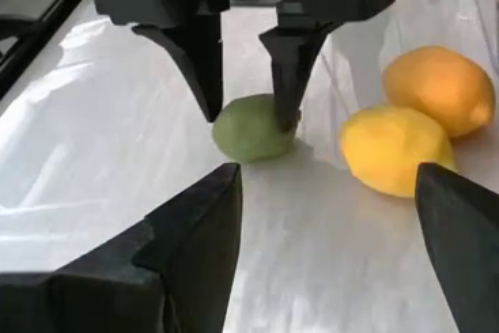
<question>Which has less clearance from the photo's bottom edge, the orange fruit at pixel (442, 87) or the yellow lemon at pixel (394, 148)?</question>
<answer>the yellow lemon</answer>
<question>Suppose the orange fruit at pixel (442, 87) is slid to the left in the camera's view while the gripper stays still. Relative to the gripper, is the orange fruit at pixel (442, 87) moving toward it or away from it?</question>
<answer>toward it</answer>
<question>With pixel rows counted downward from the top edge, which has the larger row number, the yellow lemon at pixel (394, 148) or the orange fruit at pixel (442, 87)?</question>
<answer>the yellow lemon</answer>
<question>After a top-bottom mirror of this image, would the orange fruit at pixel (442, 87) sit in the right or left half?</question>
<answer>right</answer>
